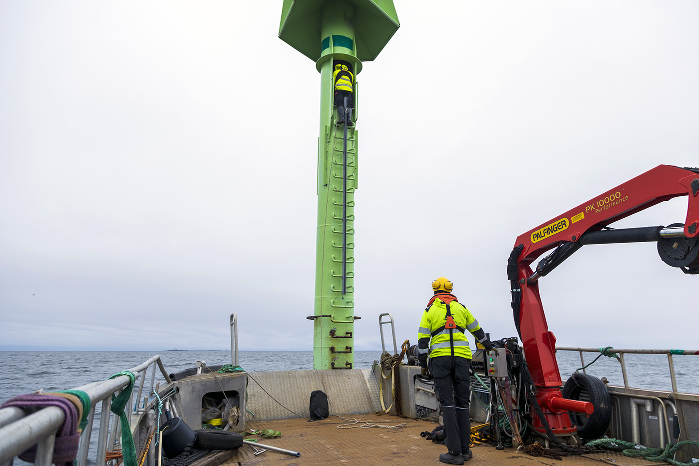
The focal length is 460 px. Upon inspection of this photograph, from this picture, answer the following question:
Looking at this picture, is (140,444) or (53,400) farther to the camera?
(140,444)

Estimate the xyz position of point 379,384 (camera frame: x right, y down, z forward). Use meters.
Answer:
(0.62, 3.09, 9.34)

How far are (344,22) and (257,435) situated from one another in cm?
960

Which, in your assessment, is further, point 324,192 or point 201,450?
point 324,192

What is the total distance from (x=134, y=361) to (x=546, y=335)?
75410 mm

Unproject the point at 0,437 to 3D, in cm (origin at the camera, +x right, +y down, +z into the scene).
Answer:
(-98, 57, 128)

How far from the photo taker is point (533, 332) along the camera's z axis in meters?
6.03

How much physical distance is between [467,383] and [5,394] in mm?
22429

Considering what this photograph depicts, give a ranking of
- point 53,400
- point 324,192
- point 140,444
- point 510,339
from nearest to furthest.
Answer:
point 53,400
point 140,444
point 510,339
point 324,192

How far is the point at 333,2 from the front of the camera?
11.6 metres

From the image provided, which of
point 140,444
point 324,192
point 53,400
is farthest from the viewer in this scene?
point 324,192

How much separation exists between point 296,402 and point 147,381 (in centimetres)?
2616

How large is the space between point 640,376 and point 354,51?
128 feet

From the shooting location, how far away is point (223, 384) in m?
7.40

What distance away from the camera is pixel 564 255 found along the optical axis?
5.73m

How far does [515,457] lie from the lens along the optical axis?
5.37m

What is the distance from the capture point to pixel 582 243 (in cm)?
556

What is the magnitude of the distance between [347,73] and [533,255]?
6.85m

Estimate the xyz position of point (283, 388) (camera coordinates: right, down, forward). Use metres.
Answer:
(-1.28, 3.01, 8.88)

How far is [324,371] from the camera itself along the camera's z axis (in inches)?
369

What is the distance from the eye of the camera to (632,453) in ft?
17.6

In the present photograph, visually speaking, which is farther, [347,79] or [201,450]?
[347,79]

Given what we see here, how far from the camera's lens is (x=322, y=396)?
8570 mm
